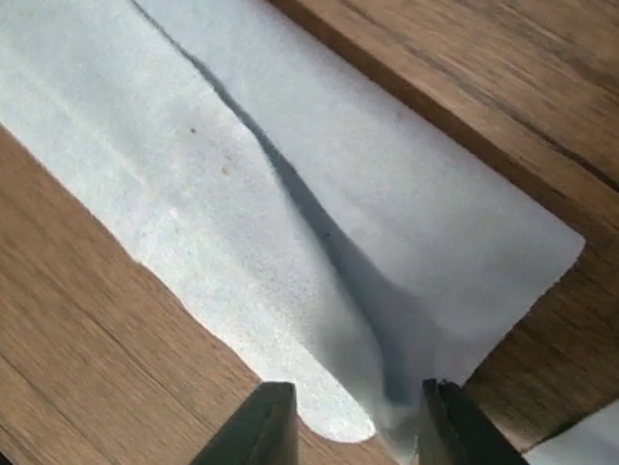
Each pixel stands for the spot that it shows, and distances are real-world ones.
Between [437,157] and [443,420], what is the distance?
0.037 m

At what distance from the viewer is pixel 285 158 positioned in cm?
10.0

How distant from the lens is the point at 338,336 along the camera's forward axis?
0.340ft

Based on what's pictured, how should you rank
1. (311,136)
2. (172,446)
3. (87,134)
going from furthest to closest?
(172,446) > (87,134) > (311,136)

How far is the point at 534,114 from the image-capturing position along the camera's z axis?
0.080 meters

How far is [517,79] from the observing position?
0.079m

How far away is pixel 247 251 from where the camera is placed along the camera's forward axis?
4.26 inches

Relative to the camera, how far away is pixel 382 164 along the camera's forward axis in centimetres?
9.2

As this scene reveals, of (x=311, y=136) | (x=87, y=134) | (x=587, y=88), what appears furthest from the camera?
(x=87, y=134)

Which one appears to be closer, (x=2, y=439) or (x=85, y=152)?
(x=85, y=152)

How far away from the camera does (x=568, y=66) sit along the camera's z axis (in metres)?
0.075

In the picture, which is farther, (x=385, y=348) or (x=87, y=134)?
(x=87, y=134)

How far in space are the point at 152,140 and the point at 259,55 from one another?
0.029m

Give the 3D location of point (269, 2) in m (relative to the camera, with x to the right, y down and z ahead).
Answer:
(-0.006, -0.037, 0.094)

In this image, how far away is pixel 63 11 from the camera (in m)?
0.114

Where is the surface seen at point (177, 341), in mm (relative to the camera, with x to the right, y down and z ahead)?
(-29, 24, 135)

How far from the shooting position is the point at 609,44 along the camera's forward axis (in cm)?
7.2

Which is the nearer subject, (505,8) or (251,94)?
(505,8)

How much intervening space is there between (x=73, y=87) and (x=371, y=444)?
0.091m

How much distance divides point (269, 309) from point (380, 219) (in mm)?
30

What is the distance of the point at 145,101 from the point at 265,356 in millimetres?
54

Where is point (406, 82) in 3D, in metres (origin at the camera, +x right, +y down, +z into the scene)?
(0.015, -0.022, 0.087)

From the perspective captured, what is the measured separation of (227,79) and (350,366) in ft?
0.177
